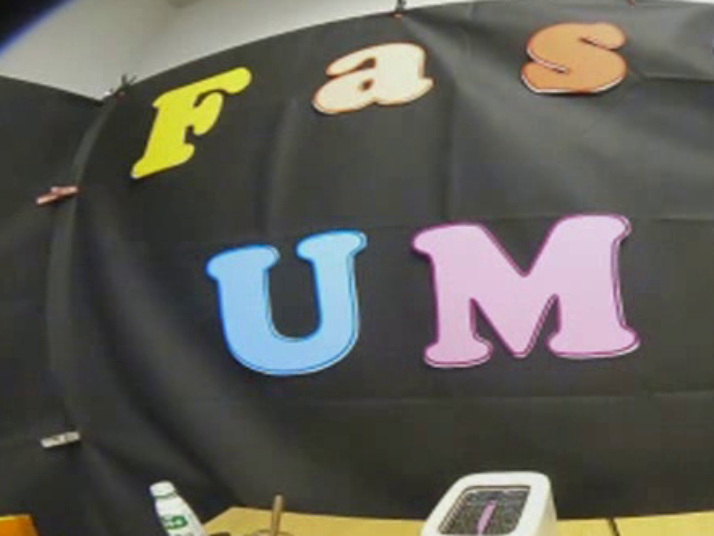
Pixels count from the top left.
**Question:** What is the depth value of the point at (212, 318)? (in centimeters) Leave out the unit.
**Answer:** 100.9

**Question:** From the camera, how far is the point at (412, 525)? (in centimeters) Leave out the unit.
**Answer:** 78.7

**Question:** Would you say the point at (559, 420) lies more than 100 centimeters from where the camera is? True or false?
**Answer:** false

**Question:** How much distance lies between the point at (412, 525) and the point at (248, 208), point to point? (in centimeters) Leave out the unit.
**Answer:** 78.1

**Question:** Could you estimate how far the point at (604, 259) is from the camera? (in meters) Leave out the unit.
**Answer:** 0.716

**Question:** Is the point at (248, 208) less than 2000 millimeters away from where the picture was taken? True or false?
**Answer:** true

